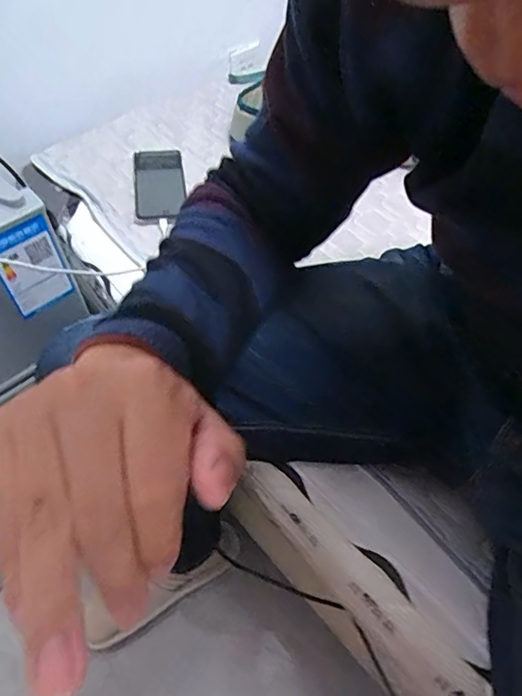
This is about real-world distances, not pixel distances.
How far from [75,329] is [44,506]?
1.037 feet

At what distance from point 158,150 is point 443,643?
2.521ft

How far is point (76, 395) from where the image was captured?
0.196 metres

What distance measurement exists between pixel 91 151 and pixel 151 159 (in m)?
0.108

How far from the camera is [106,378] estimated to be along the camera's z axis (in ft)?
0.664

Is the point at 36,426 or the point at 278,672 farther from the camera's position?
the point at 278,672

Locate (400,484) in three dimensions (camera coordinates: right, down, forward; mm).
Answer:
(132, 128, 474)

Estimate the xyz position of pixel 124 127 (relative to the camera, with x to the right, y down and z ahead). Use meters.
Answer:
(-0.239, -0.385, 0.880)

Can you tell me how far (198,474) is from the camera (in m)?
0.192

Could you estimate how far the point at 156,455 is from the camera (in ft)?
0.617

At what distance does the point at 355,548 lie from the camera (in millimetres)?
474

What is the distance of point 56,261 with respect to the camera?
55.1 centimetres

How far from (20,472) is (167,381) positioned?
64 millimetres

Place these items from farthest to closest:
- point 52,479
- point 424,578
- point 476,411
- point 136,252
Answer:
point 136,252
point 424,578
point 476,411
point 52,479

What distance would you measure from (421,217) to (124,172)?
45.6 cm

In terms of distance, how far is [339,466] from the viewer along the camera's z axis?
501 millimetres

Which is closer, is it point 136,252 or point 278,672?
point 136,252

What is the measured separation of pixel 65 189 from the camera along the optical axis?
757mm

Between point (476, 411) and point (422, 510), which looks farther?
point (422, 510)

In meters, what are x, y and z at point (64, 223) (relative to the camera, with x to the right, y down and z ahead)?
(-0.281, -0.179, 0.721)

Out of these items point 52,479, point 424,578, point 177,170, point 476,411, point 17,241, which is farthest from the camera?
point 177,170

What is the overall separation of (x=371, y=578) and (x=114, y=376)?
1.201ft

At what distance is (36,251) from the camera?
533 millimetres
